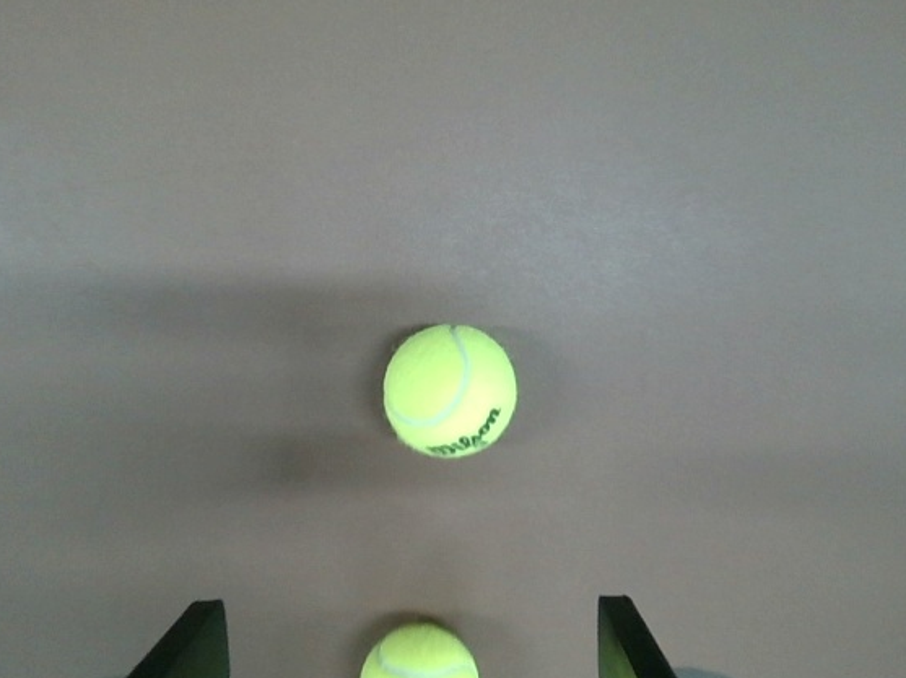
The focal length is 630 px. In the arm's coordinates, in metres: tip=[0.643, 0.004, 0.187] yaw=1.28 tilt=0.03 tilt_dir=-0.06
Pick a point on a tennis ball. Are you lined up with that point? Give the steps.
Tennis ball: at (420, 677)
Going straight down, the gripper lands at: (427, 456)
Offset right in the image ≈ -0.007 m
Offset up in the image ≈ -0.121 m
Image right, in the arm's axes = (cos(yaw), sin(yaw)) = (cos(1.28), sin(1.28)) = (0.287, 0.958)
Image up, in the arm's axes = (-sin(yaw), cos(yaw)) = (-0.958, 0.287)
Move = offset right × image right + offset up × image up = -0.007 × (0.287, 0.958) + (-0.121) × (-0.958, 0.287) = (0.114, -0.041) m
New position = tip + move = (0.643, 0.004) + (0.114, -0.041) = (0.757, -0.037) m
Distance to move = √(0.114² + (-0.041)²) = 0.121 m
Lined up (within 0.02 m)? 0.121 ≥ 0.02, so no
